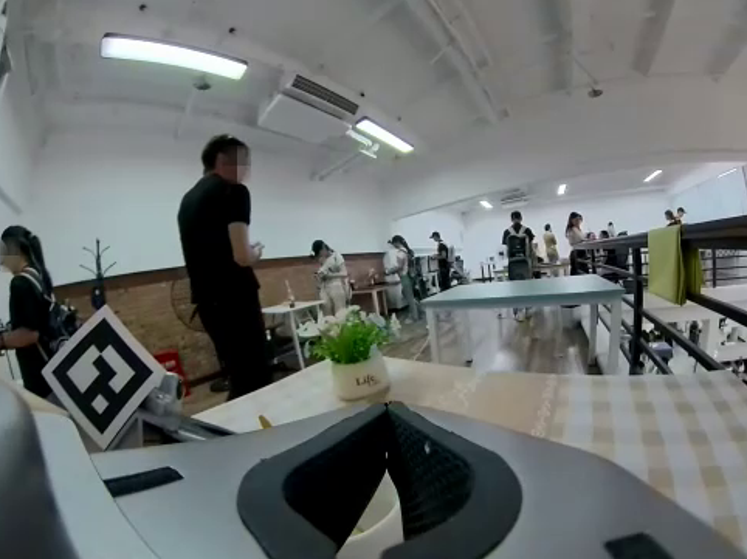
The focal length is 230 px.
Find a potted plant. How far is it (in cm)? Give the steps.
Location: (351, 338)
Edges: (342, 311), (372, 394)
Apparent size = √((372 - 342)² + (394 - 311)²) = 88 px
Physical size ≈ 15.0 cm
Depth = focal length · physical size / apparent size = 230 · 15.0 / 88 = 39.2 cm
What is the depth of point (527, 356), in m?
1.597
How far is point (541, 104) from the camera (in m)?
2.259
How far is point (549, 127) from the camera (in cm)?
234.1
